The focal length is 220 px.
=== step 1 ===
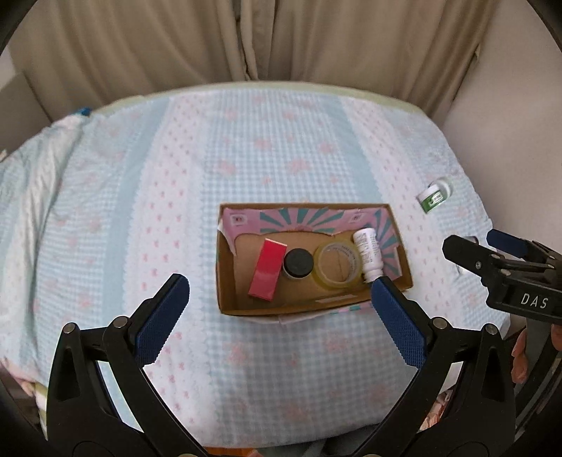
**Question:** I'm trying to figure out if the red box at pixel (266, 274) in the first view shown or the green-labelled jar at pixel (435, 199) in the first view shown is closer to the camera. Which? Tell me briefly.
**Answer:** That would be the red box.

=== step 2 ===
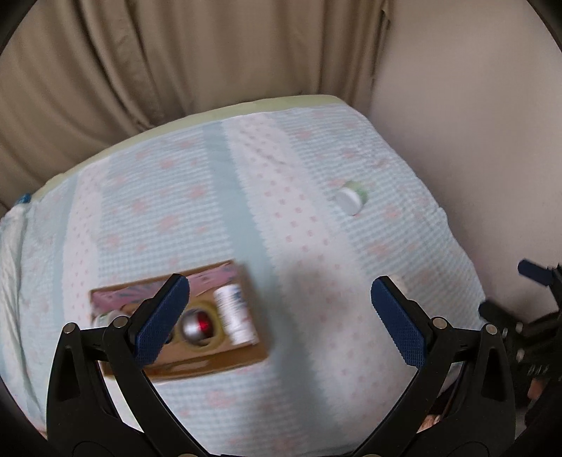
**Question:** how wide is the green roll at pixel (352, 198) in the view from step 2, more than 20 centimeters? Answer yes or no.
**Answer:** No.

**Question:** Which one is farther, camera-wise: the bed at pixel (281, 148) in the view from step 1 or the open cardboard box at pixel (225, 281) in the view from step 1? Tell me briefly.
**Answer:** It would be the bed.

